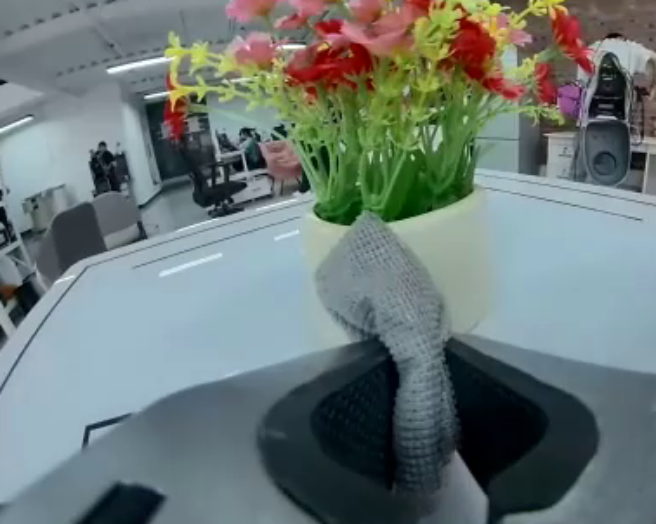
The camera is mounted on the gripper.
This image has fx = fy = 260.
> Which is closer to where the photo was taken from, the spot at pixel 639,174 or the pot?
The pot
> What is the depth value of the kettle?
Not in view
